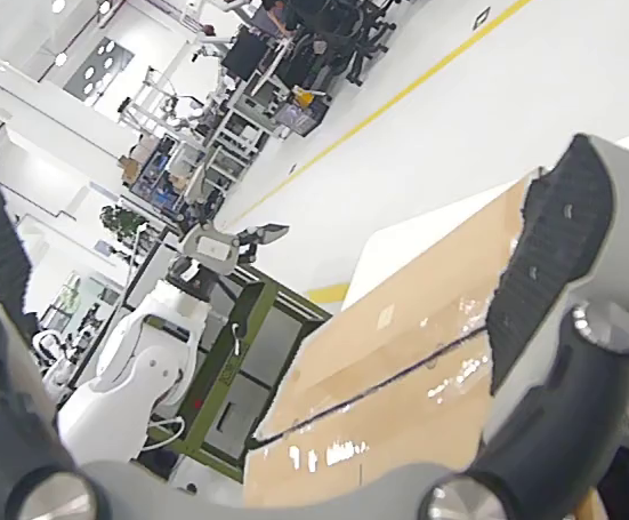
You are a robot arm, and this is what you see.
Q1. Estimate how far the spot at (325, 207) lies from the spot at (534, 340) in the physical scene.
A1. 3.66 m.

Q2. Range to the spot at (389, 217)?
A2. 2.71 m.

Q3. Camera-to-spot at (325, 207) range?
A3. 3.73 m.

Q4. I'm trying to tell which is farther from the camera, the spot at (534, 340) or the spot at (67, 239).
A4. The spot at (67, 239).

